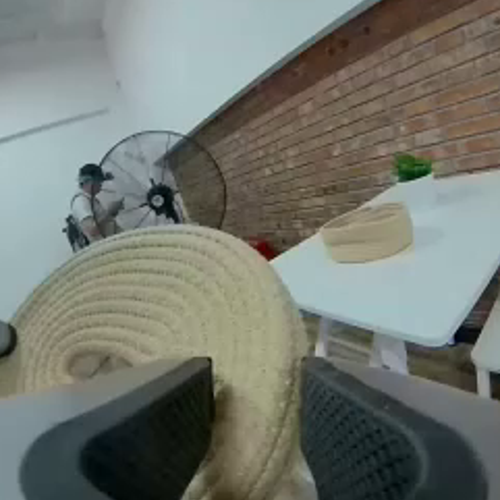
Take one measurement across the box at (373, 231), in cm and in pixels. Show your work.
True span ≈ 19.8 cm
Edge pixels: (325, 248), (409, 220)
Apparent span = √((409 − 325)² + (248 − 220)²) = 89 px
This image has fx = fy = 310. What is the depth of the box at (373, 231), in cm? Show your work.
Depth = focal length × true span ÷ apparent span = 310 × 19.8 ÷ 89 = 69.0 cm
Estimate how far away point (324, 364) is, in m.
0.098
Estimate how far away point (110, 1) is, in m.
2.568
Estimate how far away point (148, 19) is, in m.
2.120
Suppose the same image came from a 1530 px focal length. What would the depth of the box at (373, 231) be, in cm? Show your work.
Depth = focal length × true span ÷ apparent span = 1530 × 19.8 ÷ 89 = 340.4 cm
